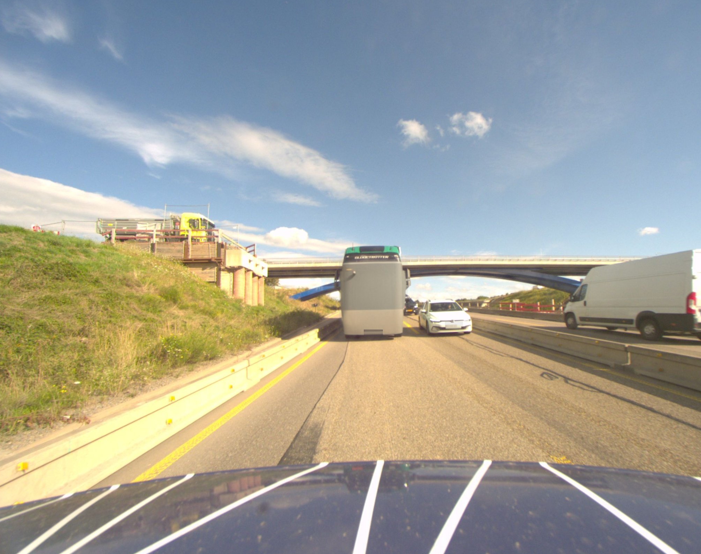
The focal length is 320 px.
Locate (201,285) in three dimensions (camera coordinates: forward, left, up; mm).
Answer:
(23389, 10247, -655)

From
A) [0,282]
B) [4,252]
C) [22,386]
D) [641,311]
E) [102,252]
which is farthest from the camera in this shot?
[102,252]

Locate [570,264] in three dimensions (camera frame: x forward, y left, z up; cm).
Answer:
(5108, -3798, 208)

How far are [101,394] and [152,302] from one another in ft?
34.6

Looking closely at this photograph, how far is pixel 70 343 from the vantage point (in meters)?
9.32

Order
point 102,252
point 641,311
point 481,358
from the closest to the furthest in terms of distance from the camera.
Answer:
point 481,358, point 641,311, point 102,252

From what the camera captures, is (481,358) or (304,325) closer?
(481,358)

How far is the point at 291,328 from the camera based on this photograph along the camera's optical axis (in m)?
16.8

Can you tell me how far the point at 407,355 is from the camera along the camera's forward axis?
920 centimetres

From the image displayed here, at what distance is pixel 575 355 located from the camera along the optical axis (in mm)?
6981

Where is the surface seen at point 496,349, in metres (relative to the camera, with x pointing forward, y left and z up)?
(9.26, -4.56, -2.23)

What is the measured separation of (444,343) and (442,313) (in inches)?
114

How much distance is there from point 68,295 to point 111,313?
1.38 meters

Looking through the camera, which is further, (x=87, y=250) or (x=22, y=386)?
(x=87, y=250)

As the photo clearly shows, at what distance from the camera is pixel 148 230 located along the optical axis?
26474 mm

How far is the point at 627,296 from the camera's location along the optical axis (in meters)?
9.94

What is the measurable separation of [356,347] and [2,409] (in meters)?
8.21

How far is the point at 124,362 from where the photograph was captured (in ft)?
23.5

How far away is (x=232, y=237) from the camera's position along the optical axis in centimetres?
3167

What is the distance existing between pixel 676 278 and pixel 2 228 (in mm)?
26012

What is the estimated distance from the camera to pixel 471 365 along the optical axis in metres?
7.33

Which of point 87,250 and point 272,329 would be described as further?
point 87,250

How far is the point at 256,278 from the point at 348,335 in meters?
18.8
